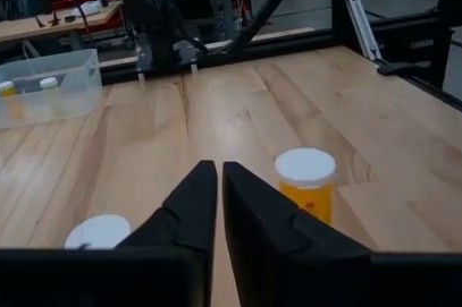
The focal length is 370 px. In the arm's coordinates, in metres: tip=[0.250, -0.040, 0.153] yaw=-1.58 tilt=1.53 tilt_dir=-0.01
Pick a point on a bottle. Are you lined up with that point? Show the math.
Bottle: pixel (305, 182)
Spot straight below the gripper: below the image
Gap right in the image ~ 0.061 m
Gap up in the image ~ 0.141 m
Image right, in the arm's axes = (cos(yaw), sin(yaw)) = (cos(-1.58), sin(-1.58)) = (-0.009, -1.000)
Image up, in the arm's axes = (-sin(yaw), cos(yaw)) = (1.000, -0.009)
Move = gap right * image right + gap up * image up = 0.061 * (-0.009, -1.000) + 0.141 * (1.000, -0.009) = (0.140, -0.062) m
Goal = tip + move = (0.250, -0.040) + (0.140, -0.062) = (0.390, -0.102) m
Distance to move = sqrt(0.140**2 + (-0.062)**2) = 0.153 m
Lined up (within 0.02 m)? 0.153 >= 0.02, so no
